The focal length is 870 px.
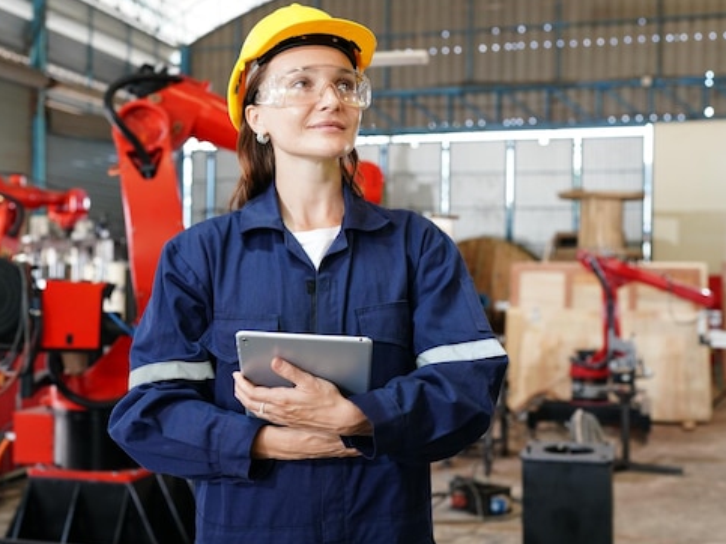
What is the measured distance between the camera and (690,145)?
13.7m

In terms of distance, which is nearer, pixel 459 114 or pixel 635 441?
pixel 635 441

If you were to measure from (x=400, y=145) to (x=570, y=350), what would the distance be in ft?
28.7

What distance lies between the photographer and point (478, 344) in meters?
1.76

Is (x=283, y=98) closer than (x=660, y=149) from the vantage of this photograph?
Yes

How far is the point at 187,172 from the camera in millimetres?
18593

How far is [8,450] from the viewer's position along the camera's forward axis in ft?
21.0

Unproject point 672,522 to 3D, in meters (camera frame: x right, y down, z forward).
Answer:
(2.05, 1.66, 5.73)

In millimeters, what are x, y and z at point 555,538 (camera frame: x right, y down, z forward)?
(885, 1227, 3989)

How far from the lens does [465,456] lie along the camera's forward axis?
25.6 ft

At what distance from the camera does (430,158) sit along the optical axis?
1738 cm

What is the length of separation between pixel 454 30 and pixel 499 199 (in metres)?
3.66

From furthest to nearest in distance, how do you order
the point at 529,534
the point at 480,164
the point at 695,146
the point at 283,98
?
the point at 480,164, the point at 695,146, the point at 529,534, the point at 283,98

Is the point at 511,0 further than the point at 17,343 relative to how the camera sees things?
Yes

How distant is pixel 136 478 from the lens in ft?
14.9

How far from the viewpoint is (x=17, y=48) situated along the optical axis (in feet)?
44.7

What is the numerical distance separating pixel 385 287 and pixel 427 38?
662 inches

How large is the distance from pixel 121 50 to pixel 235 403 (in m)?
16.0

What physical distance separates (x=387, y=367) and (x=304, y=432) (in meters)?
0.22

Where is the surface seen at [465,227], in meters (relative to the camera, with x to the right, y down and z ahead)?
(2.02, -0.88, 17.12)

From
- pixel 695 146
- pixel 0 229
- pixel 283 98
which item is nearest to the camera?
pixel 283 98

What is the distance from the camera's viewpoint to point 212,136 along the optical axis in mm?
4710

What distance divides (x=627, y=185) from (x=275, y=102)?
15.4 meters
